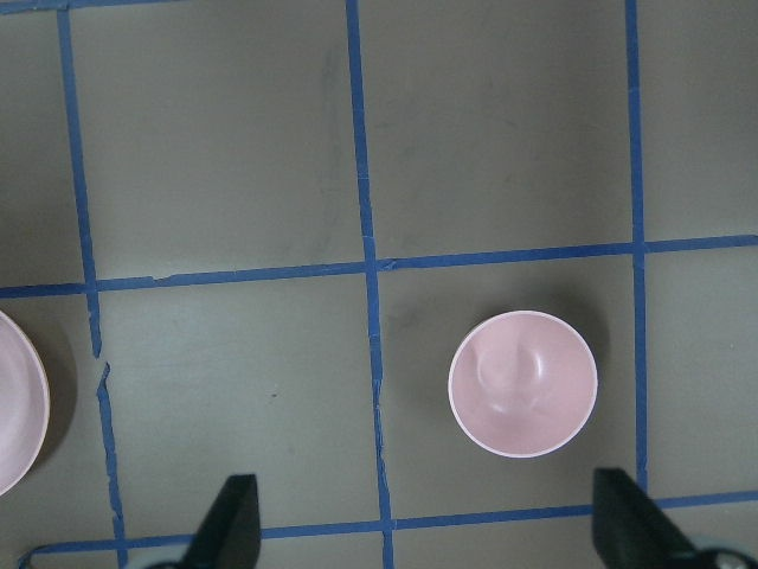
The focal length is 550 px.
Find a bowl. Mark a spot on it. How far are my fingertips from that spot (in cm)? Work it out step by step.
Where the fingertips would meet: at (422, 484), depth ≈ 16.0 cm
Bowl: at (522, 382), depth ≈ 48.0 cm
Forward = object depth − fingertip depth = 48.0 − 16.0 = 32.0 cm
Right of the fingertips ≈ 11.2 cm
Down from the fingertips ≈ 2.6 cm
Distance = √(forward² + right² + down²) = √(32.0² + 11.2² + 2.6²) = 34.0 cm
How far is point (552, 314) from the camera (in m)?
0.48
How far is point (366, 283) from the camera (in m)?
0.48
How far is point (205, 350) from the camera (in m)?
0.48
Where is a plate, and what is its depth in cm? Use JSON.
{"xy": [25, 394], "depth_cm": 47.6}
